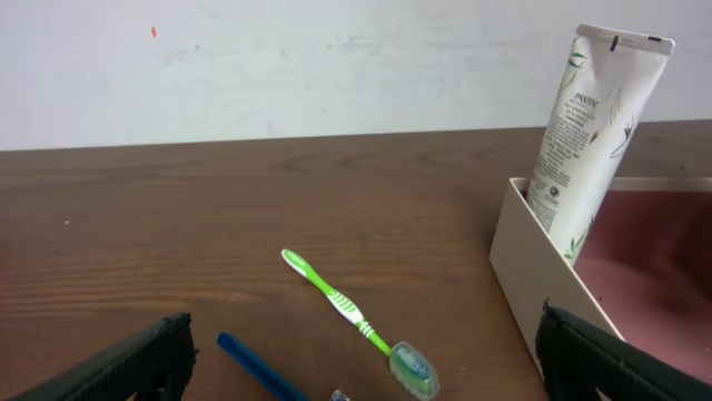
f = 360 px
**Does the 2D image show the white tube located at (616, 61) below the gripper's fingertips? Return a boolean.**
False.

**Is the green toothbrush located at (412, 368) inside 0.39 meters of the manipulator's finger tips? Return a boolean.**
true

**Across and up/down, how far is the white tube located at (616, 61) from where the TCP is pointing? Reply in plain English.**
That's 0.153 meters right and 0.053 meters up.

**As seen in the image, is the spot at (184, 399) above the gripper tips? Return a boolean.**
False.

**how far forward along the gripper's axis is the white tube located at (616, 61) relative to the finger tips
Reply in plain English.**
The white tube located at (616, 61): 0.156 meters.

